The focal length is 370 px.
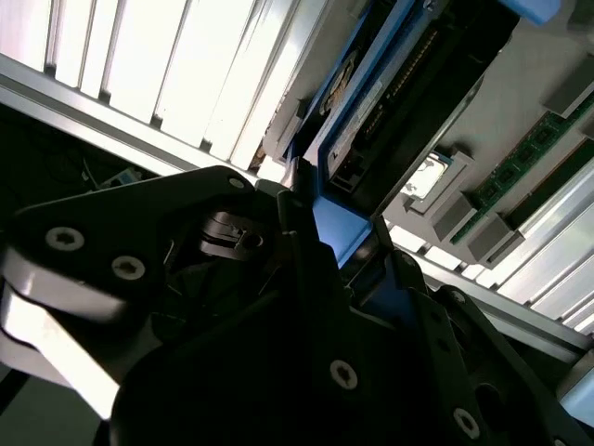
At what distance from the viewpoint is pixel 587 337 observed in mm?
354

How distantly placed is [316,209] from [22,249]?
86mm

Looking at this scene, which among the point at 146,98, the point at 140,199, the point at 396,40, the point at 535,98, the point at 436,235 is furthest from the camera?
the point at 436,235

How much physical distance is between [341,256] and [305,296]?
5.8cm

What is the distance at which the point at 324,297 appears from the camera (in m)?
0.082

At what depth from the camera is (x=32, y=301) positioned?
0.065m

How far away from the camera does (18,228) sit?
0.065m

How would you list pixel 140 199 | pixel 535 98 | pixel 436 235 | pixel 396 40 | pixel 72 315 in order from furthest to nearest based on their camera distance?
pixel 436 235 → pixel 535 98 → pixel 396 40 → pixel 140 199 → pixel 72 315

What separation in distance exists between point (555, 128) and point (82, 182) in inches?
52.71

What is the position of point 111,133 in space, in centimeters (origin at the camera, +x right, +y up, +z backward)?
(-14.1, 6.7, -27.9)

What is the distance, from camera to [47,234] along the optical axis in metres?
0.067

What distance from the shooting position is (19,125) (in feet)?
3.763

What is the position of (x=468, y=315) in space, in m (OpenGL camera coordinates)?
(0.053, -0.029, -0.113)

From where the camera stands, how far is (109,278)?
0.066m

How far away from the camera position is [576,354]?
1.197 feet

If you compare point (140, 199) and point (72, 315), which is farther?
point (140, 199)

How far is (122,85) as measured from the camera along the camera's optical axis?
26.0 centimetres

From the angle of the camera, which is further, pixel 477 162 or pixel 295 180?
pixel 477 162

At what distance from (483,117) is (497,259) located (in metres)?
0.108

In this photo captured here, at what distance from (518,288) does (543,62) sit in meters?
0.195

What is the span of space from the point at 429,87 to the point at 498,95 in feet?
0.516

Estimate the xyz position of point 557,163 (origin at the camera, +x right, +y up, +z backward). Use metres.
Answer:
(0.187, 0.041, -0.259)

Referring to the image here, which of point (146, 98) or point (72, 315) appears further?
point (146, 98)
